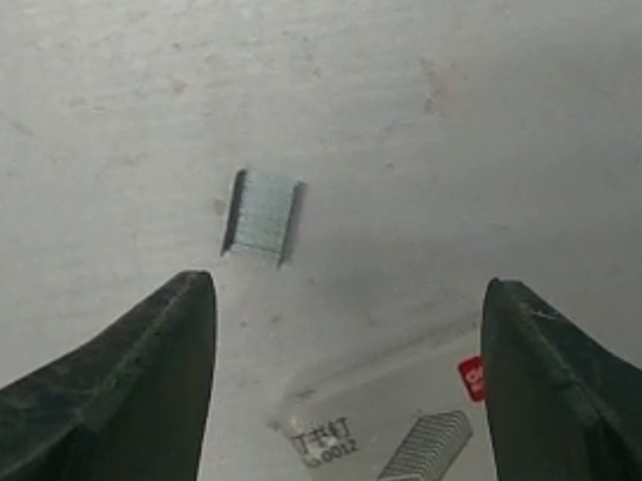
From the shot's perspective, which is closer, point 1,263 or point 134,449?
point 134,449

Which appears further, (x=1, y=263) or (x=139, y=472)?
(x=1, y=263)

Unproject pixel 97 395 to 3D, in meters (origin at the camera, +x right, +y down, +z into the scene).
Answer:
(-0.022, 0.015, 0.095)

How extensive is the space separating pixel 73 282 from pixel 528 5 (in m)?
0.11

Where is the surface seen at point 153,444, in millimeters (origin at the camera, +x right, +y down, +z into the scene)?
(-19, 23, 108)

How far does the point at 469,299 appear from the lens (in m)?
0.19

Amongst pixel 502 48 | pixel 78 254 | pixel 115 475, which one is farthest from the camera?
pixel 78 254

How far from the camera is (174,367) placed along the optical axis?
0.12 meters

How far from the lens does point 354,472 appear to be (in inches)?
7.41

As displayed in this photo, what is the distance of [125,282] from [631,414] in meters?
0.14

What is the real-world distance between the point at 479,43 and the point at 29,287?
110mm

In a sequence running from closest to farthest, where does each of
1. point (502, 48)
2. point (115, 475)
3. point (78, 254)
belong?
point (115, 475) → point (502, 48) → point (78, 254)

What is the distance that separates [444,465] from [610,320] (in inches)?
1.80

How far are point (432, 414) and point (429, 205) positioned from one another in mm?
42

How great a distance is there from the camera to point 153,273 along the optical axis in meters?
0.20

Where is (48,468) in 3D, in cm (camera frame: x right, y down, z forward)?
(-2.1, 1.8, 7.5)

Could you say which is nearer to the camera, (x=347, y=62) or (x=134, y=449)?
(x=134, y=449)

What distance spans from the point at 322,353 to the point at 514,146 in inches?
2.37

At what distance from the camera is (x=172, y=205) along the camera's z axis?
198 mm

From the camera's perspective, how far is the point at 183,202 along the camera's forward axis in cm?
19.7

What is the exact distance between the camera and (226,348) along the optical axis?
0.669 ft

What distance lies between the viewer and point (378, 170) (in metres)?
0.19

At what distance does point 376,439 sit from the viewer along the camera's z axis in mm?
186
